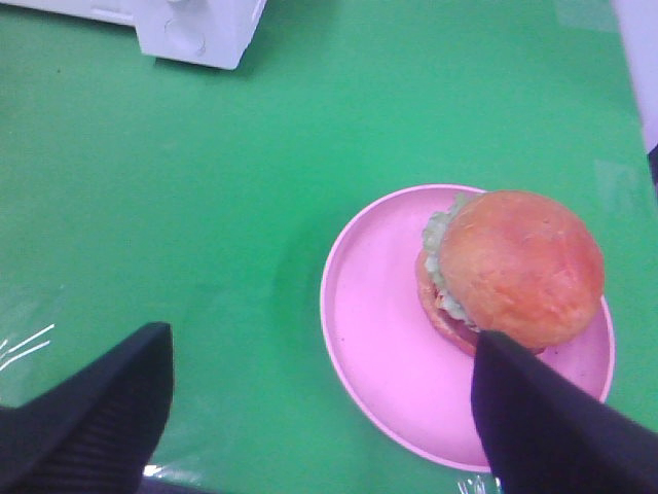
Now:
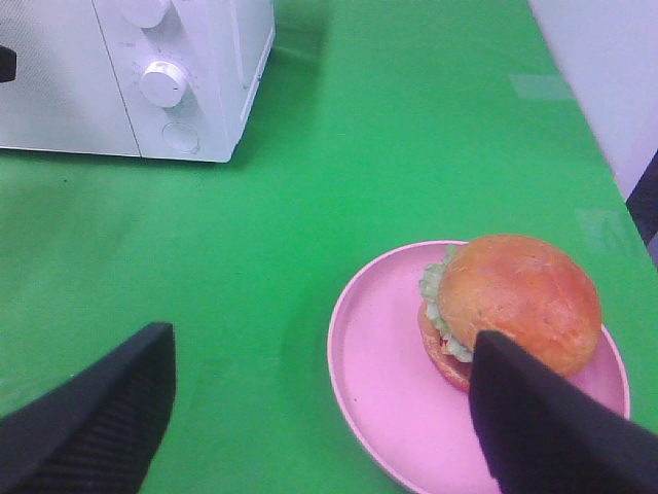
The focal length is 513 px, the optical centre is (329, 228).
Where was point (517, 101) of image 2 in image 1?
[556, 28]
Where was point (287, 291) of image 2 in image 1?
[285, 221]
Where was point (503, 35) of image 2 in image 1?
out of view
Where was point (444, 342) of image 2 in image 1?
[439, 296]
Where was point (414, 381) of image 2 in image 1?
[404, 326]
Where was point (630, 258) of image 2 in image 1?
[642, 220]
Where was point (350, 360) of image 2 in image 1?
[342, 299]
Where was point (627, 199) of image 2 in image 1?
[650, 152]
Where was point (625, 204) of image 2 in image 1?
[647, 158]
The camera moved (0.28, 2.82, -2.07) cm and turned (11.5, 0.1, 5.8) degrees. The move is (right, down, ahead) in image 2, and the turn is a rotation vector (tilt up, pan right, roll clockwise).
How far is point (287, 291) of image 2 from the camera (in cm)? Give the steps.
Same point in image 1: (285, 221)
Lens distortion: small
With the camera's turn undone = (285, 221) rotated by (-11.5, -0.1, -5.8) degrees = (288, 330)
Disparity in y = 330 - 291 = 39 px
Pixels from centre = 330 - 228 = 102 px
Depth = (focal length × move down - pixels from centre × move ahead) / disparity = (513 × 2.82 - 102 × (-2.07)) / 39 = (1446.66 - (-211.14)) / 39 = 1657.8 / 39 = 42.5 cm
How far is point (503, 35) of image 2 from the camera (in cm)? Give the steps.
Same point in image 1: out of view, so can't triangulate
Depth by eye ≈ 73.3 cm
